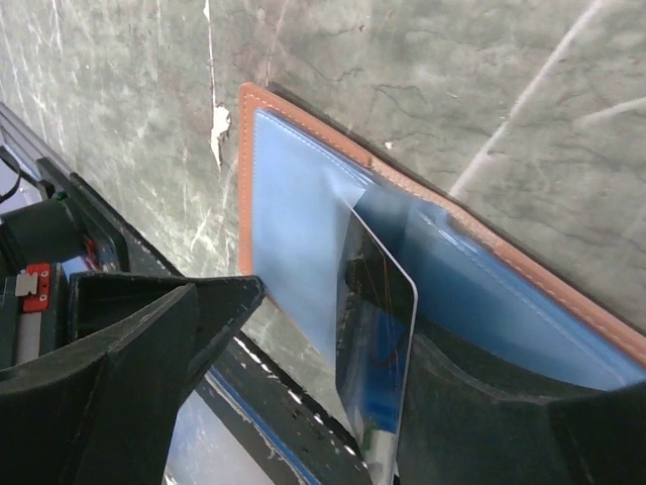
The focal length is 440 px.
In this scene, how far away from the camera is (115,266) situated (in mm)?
379

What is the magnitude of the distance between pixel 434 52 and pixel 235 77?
0.290ft

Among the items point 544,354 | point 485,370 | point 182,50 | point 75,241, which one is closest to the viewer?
point 485,370

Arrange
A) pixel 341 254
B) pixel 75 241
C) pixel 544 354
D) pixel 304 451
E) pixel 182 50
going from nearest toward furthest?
1. pixel 544 354
2. pixel 341 254
3. pixel 182 50
4. pixel 304 451
5. pixel 75 241

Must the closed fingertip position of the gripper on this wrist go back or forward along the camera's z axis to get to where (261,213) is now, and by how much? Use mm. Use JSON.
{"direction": "forward", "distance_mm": 37}

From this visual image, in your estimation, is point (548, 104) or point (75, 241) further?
point (75, 241)

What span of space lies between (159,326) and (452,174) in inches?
3.40

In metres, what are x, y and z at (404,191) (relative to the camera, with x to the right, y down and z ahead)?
(0.024, -0.015, 0.132)

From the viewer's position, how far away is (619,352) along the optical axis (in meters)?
0.103

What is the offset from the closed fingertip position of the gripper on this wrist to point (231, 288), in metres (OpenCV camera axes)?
(-0.029, 0.003, 0.050)

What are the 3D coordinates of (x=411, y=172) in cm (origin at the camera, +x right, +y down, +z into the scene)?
(2.5, -2.0, 12.8)

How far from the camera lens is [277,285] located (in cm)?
20.2

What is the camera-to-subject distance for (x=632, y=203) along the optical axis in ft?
0.303

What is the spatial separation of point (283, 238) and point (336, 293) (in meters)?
0.034

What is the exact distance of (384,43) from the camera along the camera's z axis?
0.388 ft

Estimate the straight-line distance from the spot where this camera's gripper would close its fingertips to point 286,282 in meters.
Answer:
0.046

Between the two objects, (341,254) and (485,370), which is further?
(341,254)

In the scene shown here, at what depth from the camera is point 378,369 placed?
0.135m

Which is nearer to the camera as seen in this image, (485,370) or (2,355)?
(485,370)

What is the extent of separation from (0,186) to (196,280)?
24.10 inches

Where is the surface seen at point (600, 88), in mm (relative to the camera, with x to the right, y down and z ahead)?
(55, -30, 88)

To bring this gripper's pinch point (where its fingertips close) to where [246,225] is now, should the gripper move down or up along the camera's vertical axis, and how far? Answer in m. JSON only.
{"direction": "up", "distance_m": 0.026}

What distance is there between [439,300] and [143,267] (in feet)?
0.943

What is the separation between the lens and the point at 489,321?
12.2 centimetres

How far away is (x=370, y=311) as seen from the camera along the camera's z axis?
13.7cm

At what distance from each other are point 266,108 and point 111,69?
14.9cm

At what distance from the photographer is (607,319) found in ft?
0.342
